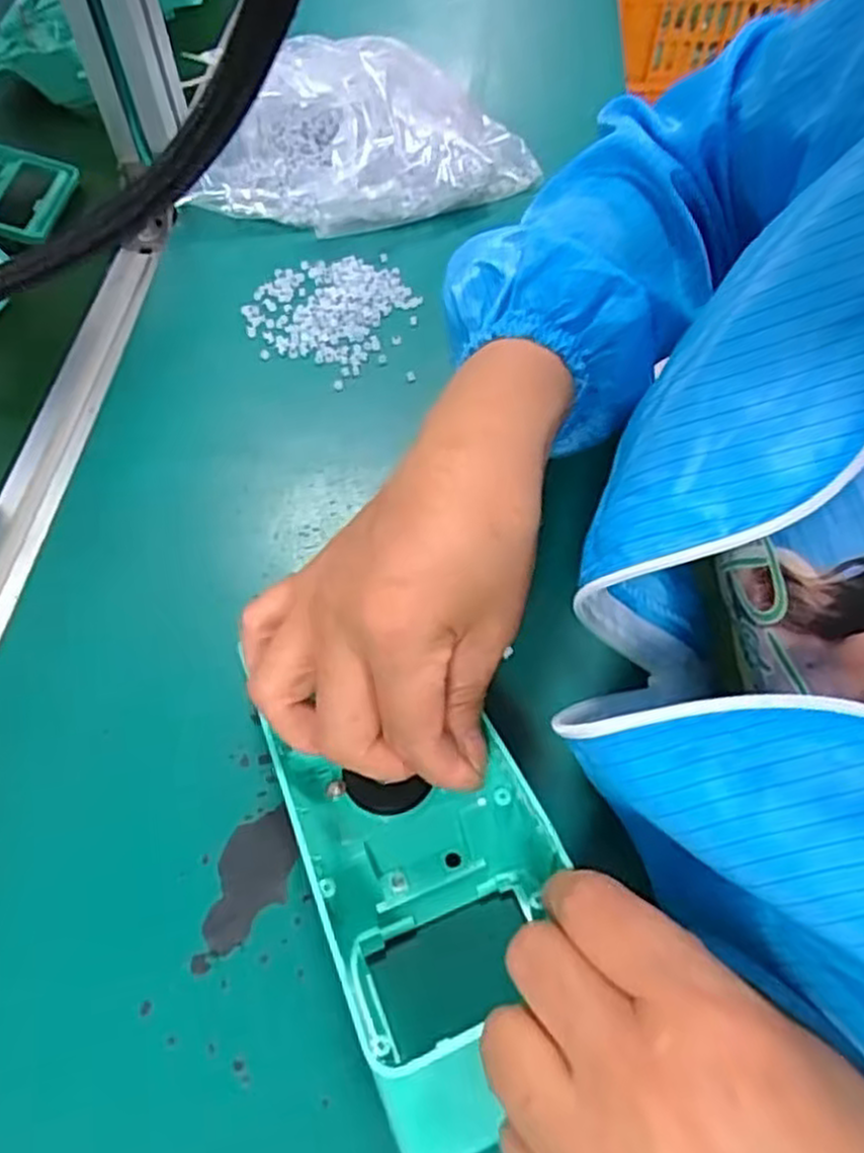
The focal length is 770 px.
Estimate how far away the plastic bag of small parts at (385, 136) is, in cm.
52.0
